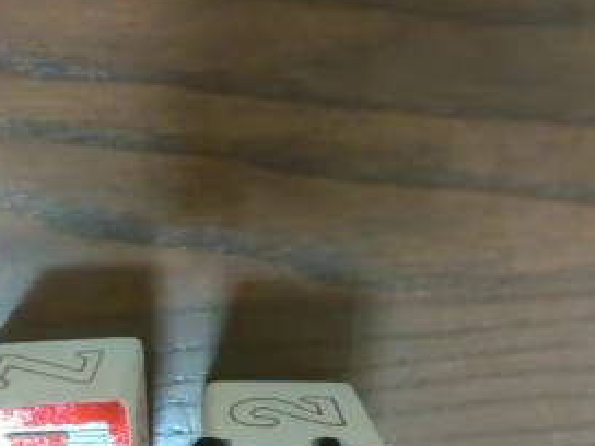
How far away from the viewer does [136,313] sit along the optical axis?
0.446 ft

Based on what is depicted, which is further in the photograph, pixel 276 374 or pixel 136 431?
pixel 276 374

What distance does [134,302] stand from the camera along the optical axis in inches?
5.33

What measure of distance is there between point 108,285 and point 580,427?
0.103 m

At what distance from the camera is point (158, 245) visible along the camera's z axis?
13.4 cm

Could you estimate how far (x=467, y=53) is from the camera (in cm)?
13.7

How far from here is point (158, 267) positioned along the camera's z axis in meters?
0.135

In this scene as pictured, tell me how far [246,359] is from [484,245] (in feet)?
0.172

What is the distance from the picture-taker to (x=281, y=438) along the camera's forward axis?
11.7 centimetres

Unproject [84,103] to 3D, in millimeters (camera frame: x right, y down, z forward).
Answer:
(-39, -22, 128)

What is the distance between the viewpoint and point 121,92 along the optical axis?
0.129 meters

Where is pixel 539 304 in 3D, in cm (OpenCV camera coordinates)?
(4.9, 1.7, 14.8)

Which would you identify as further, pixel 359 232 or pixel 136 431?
pixel 359 232

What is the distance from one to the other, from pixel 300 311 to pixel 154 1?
65 mm

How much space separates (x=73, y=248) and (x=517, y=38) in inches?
3.68

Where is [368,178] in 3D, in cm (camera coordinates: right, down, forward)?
(1.3, -0.9, 13.8)

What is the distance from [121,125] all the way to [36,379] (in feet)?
0.156

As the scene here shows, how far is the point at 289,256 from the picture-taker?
0.138 metres

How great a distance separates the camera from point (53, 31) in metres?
0.125
